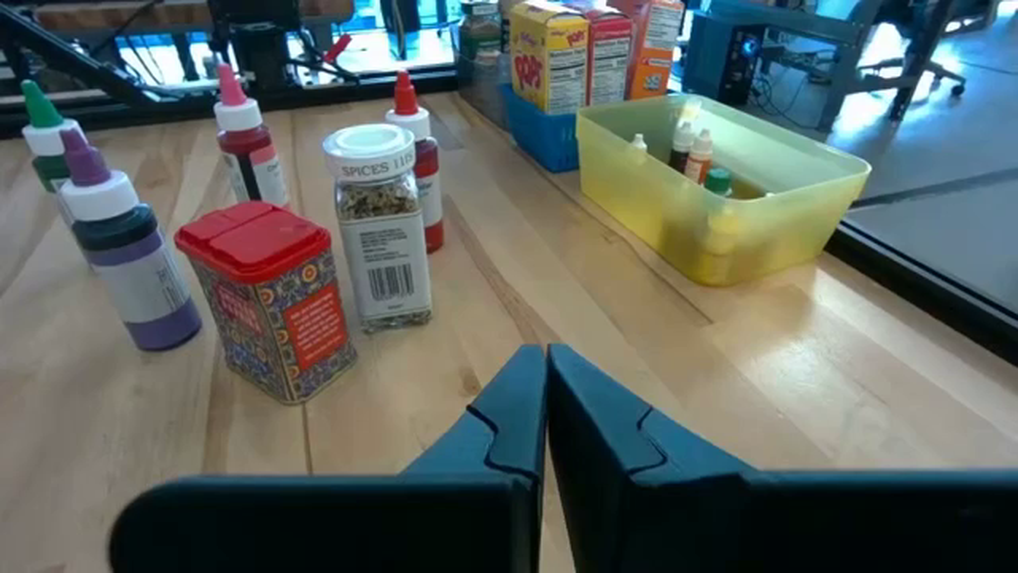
<question>Poking the red-lidded tin near (256, 249) so it moves away from the image's vertical centre line: right or left side?
[1] right [2] left</question>
<answer>1</answer>
<question>If this photo were flipped top to bottom, which half would the red-lidded tin near (256, 249) appear in, right or left?
[1] left [2] right</question>
<answer>1</answer>
